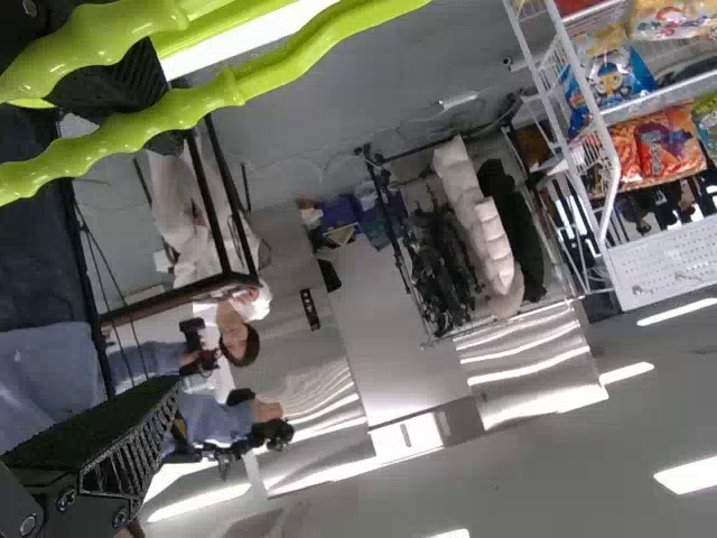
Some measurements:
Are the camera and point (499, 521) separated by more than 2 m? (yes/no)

Yes.

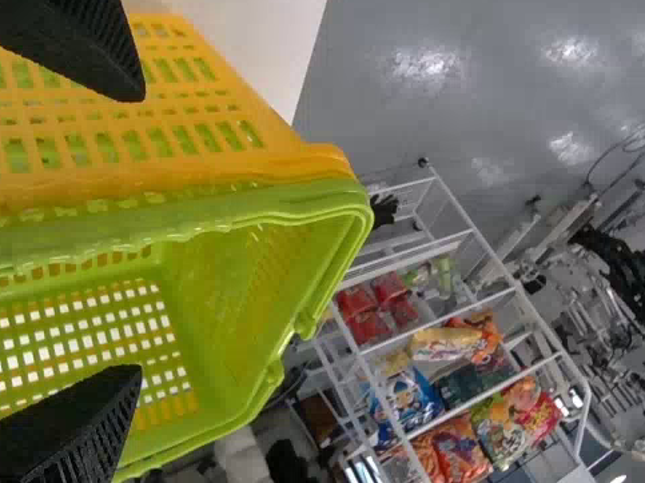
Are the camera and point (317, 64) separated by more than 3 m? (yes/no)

No.

